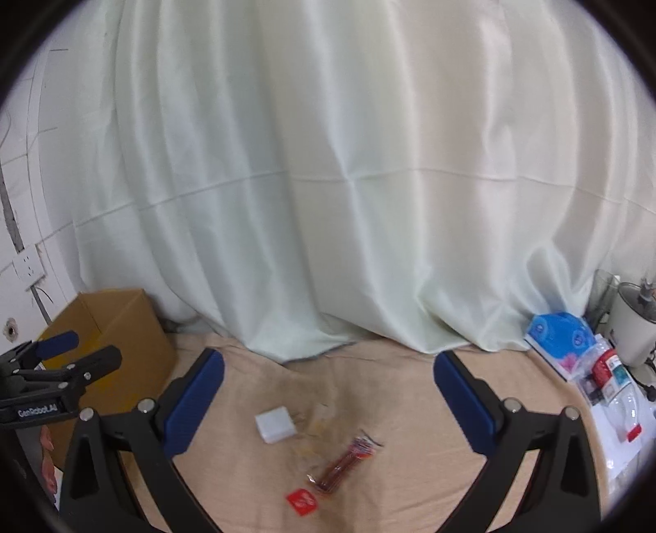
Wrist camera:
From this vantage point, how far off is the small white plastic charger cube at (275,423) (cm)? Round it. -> 28
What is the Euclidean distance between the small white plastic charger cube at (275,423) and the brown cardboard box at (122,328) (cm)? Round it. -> 27
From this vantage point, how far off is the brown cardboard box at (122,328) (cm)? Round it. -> 28
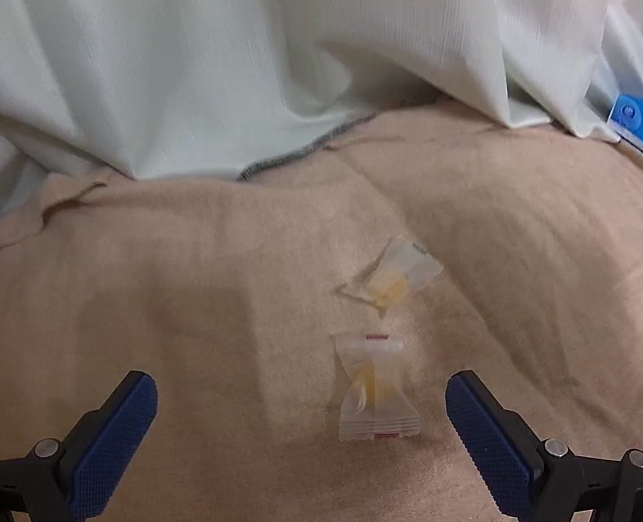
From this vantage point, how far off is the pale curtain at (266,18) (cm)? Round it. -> 21
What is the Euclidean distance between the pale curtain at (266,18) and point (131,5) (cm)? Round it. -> 10
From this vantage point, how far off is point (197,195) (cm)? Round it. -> 22
